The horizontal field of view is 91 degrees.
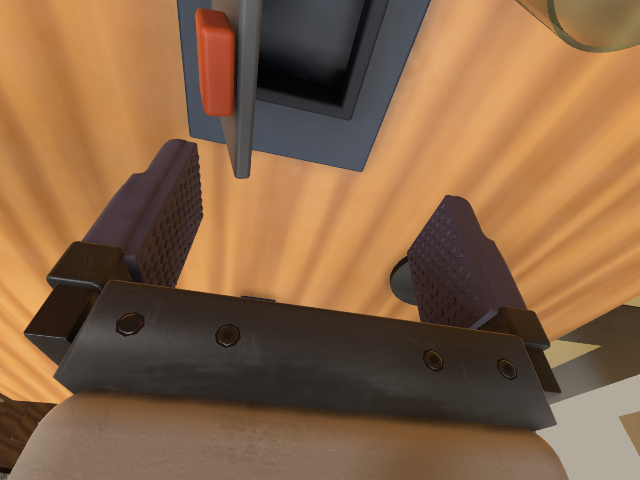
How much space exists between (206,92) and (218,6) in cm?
5.1

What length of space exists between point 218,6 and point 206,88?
51 millimetres

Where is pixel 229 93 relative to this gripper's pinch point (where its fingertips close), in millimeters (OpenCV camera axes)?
(-30, -35, -25)

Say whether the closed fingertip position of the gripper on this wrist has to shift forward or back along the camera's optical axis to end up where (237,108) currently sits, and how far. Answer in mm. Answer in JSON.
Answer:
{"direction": "back", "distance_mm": 18}

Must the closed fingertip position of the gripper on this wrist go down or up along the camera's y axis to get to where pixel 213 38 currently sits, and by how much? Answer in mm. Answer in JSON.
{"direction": "up", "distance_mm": 45}

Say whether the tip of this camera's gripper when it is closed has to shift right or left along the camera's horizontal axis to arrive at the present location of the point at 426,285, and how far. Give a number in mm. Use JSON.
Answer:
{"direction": "right", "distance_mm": 44}

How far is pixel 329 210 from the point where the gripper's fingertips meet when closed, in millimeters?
156

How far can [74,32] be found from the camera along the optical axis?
0.605 feet

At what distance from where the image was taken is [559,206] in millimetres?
276

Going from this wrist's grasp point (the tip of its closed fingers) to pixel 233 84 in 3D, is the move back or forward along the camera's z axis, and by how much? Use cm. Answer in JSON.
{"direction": "back", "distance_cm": 2.6}

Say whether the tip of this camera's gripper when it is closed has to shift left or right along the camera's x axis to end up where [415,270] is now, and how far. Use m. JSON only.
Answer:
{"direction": "right", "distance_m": 0.043}

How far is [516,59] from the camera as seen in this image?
0.19 m

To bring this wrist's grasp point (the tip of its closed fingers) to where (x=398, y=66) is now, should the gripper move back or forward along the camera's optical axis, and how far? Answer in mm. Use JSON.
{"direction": "forward", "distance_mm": 54}

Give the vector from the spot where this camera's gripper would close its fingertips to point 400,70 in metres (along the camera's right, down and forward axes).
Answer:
(0.049, -0.087, 0.056)

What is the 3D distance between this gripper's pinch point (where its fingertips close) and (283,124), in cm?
10.8

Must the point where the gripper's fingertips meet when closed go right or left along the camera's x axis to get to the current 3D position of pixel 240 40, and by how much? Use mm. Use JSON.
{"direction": "left", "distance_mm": 24}

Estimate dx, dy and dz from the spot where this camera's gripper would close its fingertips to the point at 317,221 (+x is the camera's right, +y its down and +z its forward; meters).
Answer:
(-0.002, -0.003, 0.167)

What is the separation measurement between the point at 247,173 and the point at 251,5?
0.06m

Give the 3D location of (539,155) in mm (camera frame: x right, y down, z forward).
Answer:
(167, -64, 238)

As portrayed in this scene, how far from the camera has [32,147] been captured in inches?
9.61
